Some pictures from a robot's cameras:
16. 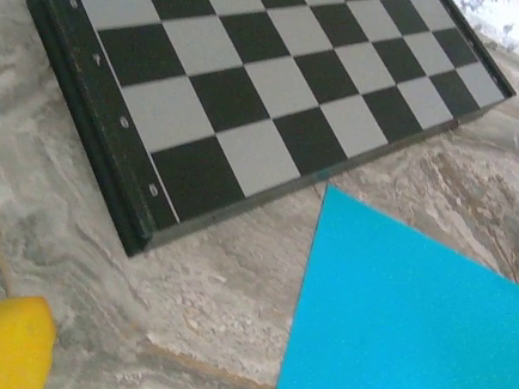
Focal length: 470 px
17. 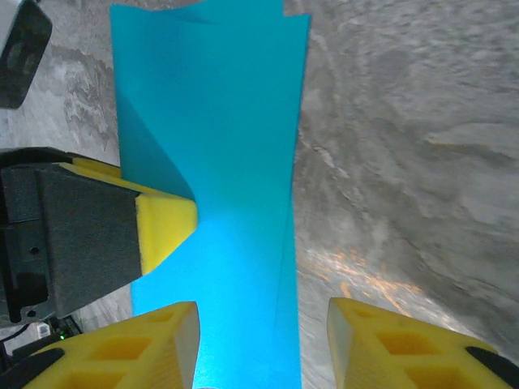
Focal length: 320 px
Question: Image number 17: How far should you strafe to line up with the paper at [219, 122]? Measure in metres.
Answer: left: 0.020

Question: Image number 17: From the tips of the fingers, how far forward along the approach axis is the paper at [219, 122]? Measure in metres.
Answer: 0.077

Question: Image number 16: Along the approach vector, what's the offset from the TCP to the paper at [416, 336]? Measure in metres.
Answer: 0.158

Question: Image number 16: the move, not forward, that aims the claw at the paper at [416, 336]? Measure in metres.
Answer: right: 0.089, then down: 0.178

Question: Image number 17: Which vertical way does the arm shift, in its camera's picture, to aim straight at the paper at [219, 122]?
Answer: up

